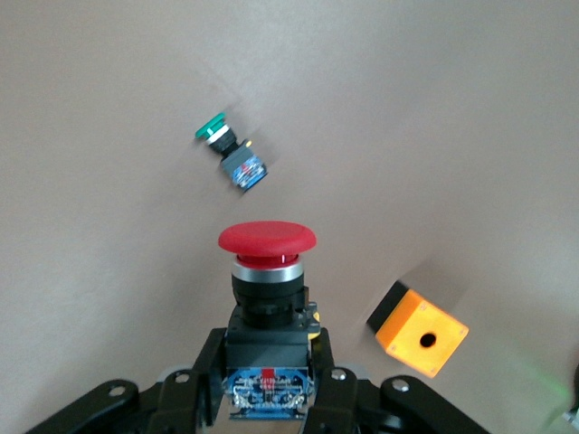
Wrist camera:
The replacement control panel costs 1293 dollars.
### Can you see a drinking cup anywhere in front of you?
No, there is no drinking cup in view.

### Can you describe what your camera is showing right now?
My black gripper is holding a push button with a red mushroom-shaped cap above a plain greyish surface. A smaller-looking push button with a green cap lies farther off, and an orange and black block with a dark round hole is to the right. Part of another dark object shows at the right edge.

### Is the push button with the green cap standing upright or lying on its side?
Lying on its side

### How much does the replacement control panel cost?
The replacement control panel costs 1293 dollars.

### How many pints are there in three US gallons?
24 pints

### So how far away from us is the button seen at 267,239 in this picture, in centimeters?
About 13.5 centimeters.

